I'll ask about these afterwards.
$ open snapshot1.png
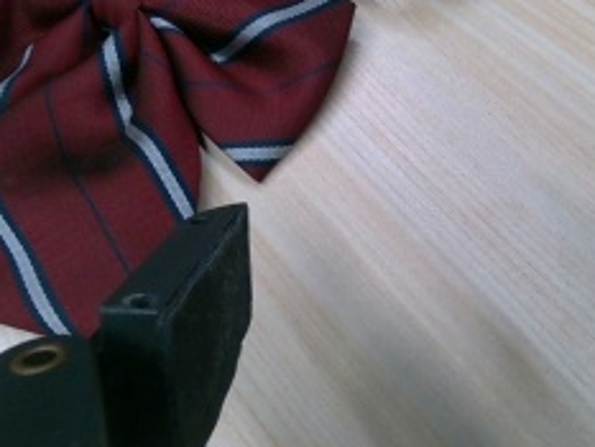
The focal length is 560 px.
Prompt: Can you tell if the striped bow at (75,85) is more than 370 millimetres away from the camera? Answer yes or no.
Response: No.

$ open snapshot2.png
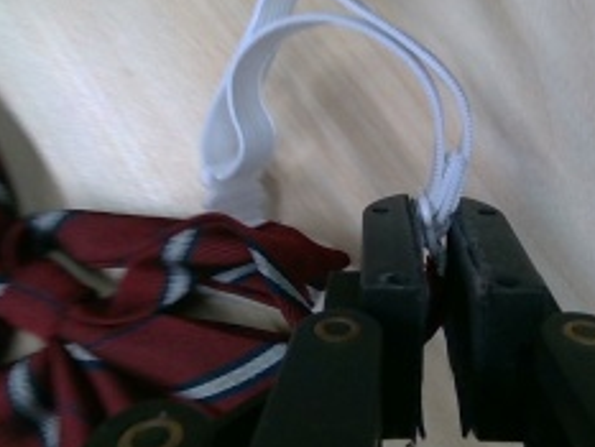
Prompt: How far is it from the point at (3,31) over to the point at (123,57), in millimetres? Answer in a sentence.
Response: The point at (3,31) and the point at (123,57) are 32 millimetres apart.

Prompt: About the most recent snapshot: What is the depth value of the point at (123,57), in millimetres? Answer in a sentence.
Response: From where the picture was taken, the point at (123,57) is about 145 millimetres away.

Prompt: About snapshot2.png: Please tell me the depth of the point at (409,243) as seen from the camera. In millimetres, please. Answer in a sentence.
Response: Looking through the camera, the point at (409,243) is about 85 millimetres away.

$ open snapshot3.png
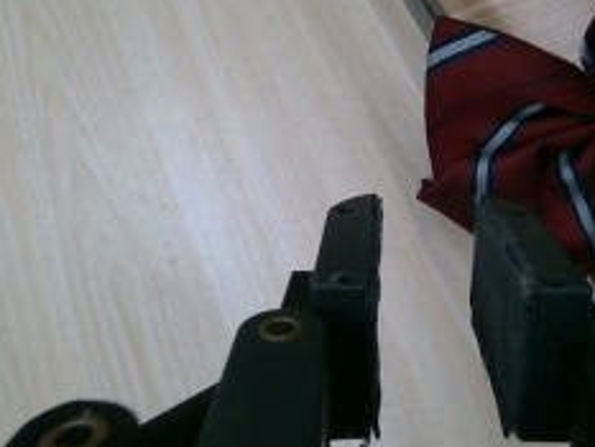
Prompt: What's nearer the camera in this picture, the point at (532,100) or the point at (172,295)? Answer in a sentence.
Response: Of the point at (532,100) and the point at (172,295), the one in front from the camera's view is the point at (532,100).

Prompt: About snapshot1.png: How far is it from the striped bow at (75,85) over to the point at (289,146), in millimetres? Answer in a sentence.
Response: The direct distance between the striped bow at (75,85) and the point at (289,146) works out to 61 millimetres.

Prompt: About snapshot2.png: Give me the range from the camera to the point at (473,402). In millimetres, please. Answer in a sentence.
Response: Seen from the camera, the point at (473,402) lies at a depth of 75 millimetres.

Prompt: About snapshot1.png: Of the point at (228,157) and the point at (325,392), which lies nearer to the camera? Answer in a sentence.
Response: In the depth comparison of the point at (228,157) and the point at (325,392), the closer one is the point at (325,392).

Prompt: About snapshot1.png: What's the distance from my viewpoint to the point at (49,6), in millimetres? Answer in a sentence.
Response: The camera depth at the point at (49,6) is 170 millimetres.

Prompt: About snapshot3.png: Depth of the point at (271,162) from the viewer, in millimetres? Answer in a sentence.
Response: The z-distance from the camera to the point at (271,162) is 232 millimetres.

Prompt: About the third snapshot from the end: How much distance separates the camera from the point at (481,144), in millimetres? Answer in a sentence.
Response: Judging by eye, the point at (481,144) is 146 millimetres from the camera.

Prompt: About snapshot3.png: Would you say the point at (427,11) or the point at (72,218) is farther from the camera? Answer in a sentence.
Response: Out of the point at (427,11) and the point at (72,218), the one further from the camera is the point at (72,218).

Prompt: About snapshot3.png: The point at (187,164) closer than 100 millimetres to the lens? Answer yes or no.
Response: No.

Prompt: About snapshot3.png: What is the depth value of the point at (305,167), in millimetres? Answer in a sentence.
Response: The distance from the camera to the point at (305,167) is 228 millimetres.

